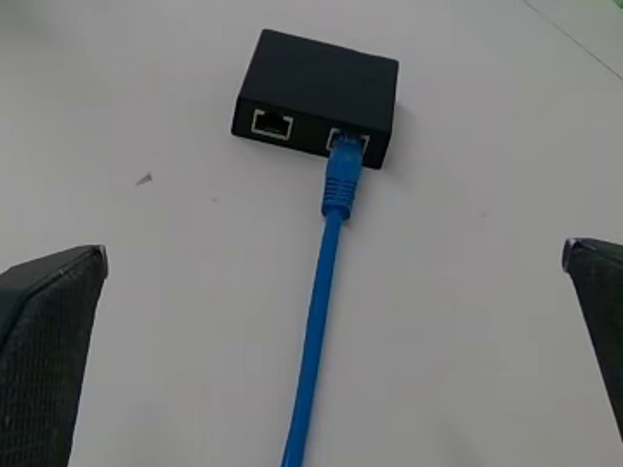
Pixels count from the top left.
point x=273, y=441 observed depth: 17.4cm.
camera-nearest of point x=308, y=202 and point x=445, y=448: Point x=445, y=448.
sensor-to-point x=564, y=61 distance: 33.0cm.
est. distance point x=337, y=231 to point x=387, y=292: 2.5cm.
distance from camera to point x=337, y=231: 21.8cm.
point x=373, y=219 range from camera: 23.4cm.
